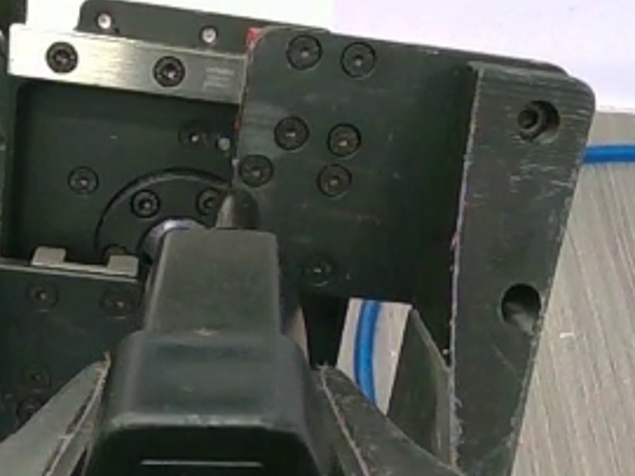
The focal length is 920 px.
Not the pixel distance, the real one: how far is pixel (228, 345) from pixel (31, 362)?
Approx. 8.3 cm

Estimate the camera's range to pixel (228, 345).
Approx. 10.2 cm

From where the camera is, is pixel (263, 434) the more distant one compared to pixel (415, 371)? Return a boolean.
False

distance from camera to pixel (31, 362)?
Approx. 17.1 cm

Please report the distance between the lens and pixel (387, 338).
Approx. 59.7 cm

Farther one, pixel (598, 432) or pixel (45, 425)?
Pixel (598, 432)

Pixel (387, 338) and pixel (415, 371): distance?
Approx. 43.6 cm

